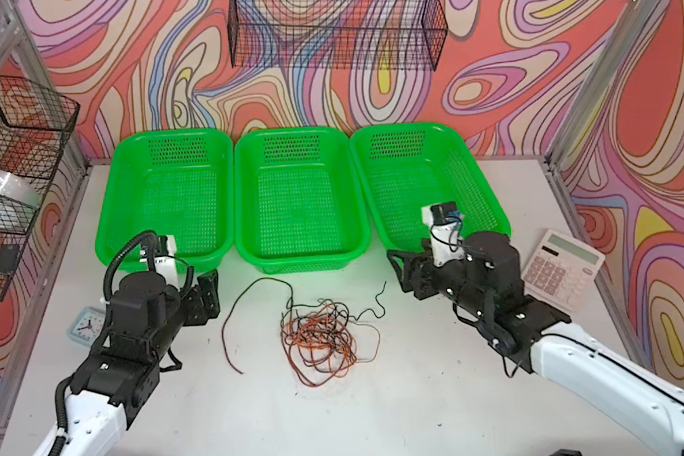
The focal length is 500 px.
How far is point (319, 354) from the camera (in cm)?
91.1
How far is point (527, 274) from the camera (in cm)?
101.7
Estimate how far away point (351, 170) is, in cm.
109.5
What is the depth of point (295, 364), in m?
0.900
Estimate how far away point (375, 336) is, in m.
0.891
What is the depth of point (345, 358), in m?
0.885
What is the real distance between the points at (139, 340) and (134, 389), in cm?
5.7
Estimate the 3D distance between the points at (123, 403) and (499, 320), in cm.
46.0
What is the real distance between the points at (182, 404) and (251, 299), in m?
0.231
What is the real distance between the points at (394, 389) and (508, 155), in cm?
72.7
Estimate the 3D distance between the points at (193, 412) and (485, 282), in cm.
53.4
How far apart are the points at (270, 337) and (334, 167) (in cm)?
46.4
